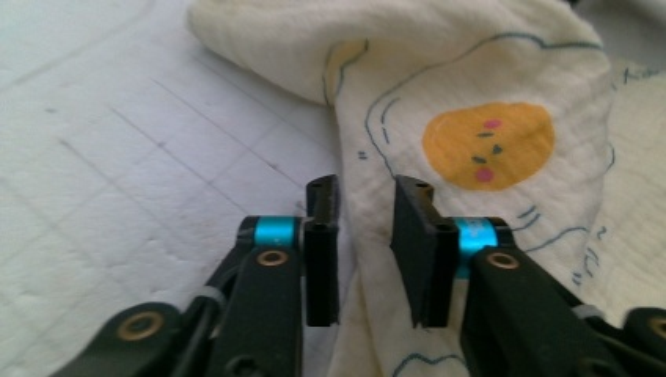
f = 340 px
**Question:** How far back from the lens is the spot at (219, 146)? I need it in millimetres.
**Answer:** About 127 mm.

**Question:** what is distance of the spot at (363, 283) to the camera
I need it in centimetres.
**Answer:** Depth: 9.2 cm.

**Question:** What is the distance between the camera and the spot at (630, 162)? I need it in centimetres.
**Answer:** Roughly 15.6 cm from the viewpoint.

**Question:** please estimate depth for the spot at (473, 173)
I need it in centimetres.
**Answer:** 11.4 cm, roughly.

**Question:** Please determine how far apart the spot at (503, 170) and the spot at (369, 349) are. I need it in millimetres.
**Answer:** My estimate is 74 mm.

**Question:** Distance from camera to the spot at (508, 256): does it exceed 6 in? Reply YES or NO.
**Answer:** NO

